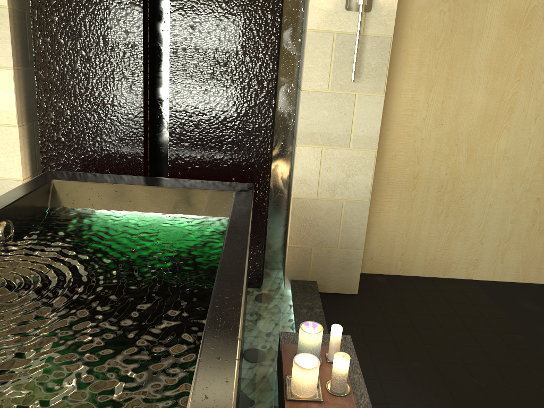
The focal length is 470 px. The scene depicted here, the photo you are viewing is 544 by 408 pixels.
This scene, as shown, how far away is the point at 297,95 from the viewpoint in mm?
2855

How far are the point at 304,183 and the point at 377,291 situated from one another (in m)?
0.88

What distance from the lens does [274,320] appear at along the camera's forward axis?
102 inches

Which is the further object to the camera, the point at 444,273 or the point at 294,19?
the point at 444,273

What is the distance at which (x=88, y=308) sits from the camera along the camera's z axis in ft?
4.63

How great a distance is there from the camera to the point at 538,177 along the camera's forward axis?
10.1ft

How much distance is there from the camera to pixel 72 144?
105 inches

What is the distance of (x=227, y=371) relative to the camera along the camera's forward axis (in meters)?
1.00

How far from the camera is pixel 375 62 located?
255cm

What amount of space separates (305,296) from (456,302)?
0.99m

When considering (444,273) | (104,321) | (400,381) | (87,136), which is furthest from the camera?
(444,273)

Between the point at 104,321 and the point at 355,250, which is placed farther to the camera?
the point at 355,250

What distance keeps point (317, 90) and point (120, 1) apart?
1.14m

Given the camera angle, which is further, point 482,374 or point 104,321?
point 482,374

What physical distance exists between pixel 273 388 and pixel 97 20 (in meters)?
2.04

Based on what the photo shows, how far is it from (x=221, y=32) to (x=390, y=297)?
1870mm

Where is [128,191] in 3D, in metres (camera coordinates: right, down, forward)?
(-0.70, -0.03, 2.28)

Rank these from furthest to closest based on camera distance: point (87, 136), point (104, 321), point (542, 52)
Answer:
1. point (542, 52)
2. point (87, 136)
3. point (104, 321)

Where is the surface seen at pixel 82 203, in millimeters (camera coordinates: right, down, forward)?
(-907, 33, 2256)

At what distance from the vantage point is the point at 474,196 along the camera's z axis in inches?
123

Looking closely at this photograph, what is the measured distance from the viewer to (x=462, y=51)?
2853 millimetres

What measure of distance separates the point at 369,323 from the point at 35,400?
195 cm

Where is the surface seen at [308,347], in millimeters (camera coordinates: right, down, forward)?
(141, 585, 1826)
